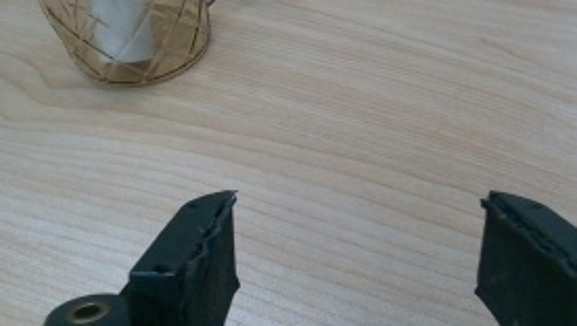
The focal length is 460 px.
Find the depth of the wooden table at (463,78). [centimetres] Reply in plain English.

Somewhere near 21.2 centimetres.

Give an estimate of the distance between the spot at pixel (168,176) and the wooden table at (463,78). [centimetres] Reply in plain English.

Somewhere around 14.1 centimetres.

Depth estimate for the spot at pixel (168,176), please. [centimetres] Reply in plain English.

Roughly 18.9 centimetres.

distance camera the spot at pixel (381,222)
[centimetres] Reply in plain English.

Around 16.5 centimetres.

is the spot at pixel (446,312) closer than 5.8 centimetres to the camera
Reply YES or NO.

NO.

